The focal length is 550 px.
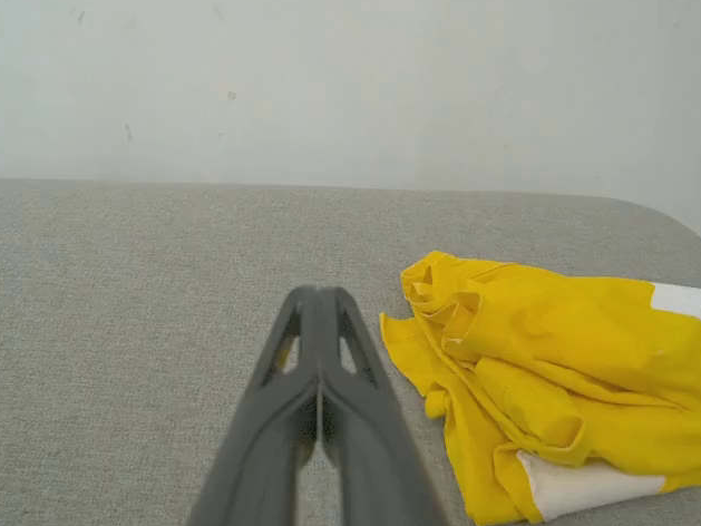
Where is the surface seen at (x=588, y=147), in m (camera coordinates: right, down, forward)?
(0.272, -0.132, 0.636)

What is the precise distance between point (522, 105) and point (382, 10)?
18.6 centimetres

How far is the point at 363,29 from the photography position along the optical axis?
1.826ft

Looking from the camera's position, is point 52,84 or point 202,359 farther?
point 52,84

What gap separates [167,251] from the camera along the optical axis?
0.380m

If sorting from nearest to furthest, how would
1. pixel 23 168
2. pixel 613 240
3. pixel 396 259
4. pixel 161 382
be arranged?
pixel 161 382 < pixel 396 259 < pixel 613 240 < pixel 23 168

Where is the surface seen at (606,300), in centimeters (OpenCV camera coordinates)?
(14.3, 2.1, 31.6)

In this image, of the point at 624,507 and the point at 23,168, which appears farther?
the point at 23,168

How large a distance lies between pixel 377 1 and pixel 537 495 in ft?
1.560

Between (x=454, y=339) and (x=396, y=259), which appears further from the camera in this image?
(x=396, y=259)

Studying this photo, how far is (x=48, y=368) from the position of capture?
11.22 inches

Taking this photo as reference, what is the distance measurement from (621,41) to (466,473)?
0.514 m

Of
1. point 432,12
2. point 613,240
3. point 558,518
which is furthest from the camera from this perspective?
point 432,12

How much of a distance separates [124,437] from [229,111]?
0.429 metres

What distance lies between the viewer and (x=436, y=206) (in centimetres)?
47.1

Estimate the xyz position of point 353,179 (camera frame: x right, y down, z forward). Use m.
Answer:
(0.003, -0.099, 0.652)

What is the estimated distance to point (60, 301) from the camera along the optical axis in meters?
0.329

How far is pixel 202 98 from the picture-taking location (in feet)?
1.948

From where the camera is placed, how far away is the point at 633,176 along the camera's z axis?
65.9 cm

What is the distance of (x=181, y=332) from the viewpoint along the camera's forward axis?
312 millimetres

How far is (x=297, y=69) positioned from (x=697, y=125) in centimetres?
45.3

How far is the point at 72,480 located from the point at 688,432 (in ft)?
0.887

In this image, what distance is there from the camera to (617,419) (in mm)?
247
